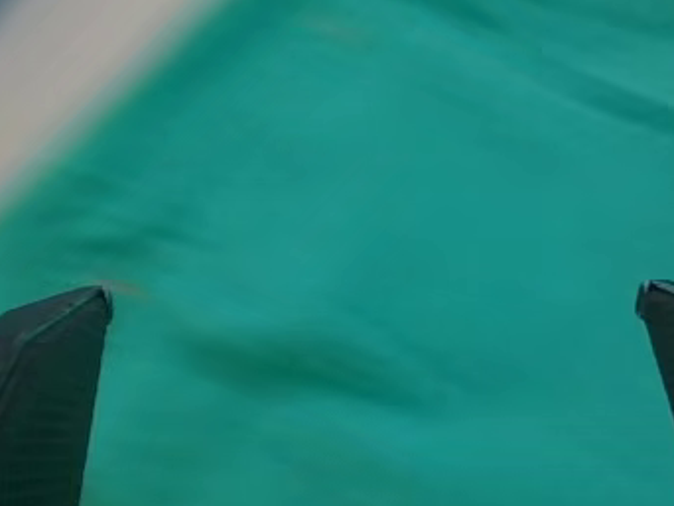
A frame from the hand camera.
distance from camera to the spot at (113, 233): 270 mm
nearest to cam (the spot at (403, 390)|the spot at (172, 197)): the spot at (403, 390)
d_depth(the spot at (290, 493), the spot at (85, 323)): 111 mm
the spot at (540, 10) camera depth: 259 mm
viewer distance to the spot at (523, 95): 248 mm
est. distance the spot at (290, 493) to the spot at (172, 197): 115 mm
